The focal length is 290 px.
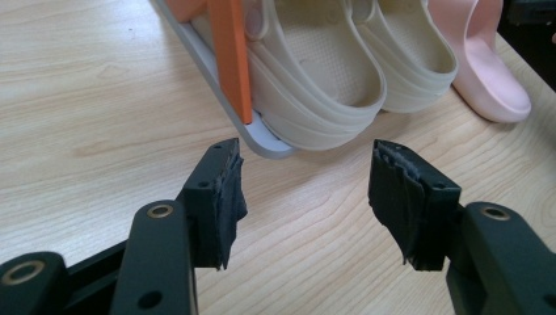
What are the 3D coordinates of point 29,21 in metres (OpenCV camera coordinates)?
(-0.179, -0.098, 0.203)

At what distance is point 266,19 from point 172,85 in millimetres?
90

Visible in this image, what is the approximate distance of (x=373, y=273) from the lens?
0.204m

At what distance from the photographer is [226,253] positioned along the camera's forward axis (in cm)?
8.4

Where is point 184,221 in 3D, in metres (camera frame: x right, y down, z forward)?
(-0.022, 0.015, 0.068)

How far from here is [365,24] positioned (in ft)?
0.784

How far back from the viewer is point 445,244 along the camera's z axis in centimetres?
7.8

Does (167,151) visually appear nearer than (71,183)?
No

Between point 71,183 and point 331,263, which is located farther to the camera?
point 331,263

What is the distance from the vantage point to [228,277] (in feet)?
0.560

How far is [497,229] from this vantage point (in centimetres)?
6.2

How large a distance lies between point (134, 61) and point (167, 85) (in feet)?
0.106

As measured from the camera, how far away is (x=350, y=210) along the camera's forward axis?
0.222 metres

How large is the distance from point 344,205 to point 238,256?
0.303 feet

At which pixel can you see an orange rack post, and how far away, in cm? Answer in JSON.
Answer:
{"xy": [231, 59], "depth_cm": 19.0}

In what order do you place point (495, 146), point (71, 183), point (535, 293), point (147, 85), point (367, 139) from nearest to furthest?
point (535, 293) < point (71, 183) < point (147, 85) < point (367, 139) < point (495, 146)

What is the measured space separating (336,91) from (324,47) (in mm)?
42

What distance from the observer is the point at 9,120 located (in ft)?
0.555
